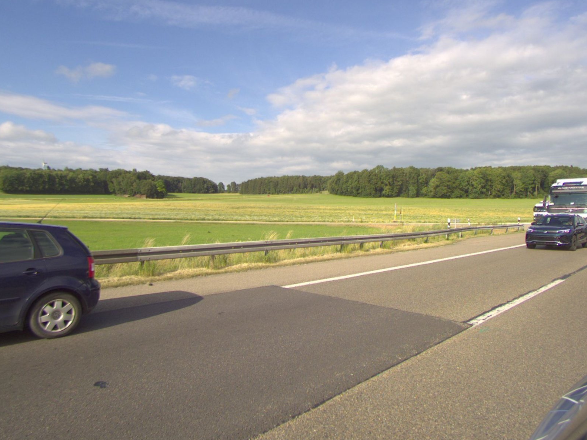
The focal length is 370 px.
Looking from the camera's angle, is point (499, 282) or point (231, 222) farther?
point (231, 222)

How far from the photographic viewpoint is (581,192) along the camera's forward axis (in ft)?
75.0

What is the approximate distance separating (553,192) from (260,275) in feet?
74.2

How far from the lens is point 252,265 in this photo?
10.8m

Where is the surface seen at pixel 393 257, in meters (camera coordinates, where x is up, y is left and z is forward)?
(-1.32, -3.70, 13.82)

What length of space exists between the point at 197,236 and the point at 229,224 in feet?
74.6

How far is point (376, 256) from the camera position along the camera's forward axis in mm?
13995

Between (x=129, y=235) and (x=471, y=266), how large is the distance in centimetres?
3798

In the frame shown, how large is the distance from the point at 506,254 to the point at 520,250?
2.14 m

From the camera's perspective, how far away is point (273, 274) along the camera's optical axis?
9549mm

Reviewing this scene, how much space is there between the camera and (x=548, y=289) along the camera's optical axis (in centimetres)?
767

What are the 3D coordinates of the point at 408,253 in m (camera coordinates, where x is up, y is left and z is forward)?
(-1.31, -4.64, 15.05)

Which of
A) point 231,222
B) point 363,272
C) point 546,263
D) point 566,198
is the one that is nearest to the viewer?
point 363,272

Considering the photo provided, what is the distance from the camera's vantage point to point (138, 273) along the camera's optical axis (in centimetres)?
882

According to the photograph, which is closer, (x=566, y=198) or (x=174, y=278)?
(x=174, y=278)

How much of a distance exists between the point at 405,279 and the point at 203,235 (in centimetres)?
3587

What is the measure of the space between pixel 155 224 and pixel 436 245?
55.0 metres

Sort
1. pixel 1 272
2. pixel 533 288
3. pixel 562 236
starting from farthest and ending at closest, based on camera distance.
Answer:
pixel 562 236, pixel 533 288, pixel 1 272

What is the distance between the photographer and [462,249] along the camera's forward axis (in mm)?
17200

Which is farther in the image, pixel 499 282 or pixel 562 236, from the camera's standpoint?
pixel 562 236

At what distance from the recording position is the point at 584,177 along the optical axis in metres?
23.5

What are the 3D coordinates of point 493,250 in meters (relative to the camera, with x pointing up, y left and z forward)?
(-1.30, -8.82, 16.65)

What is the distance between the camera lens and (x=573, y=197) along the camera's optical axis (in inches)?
964
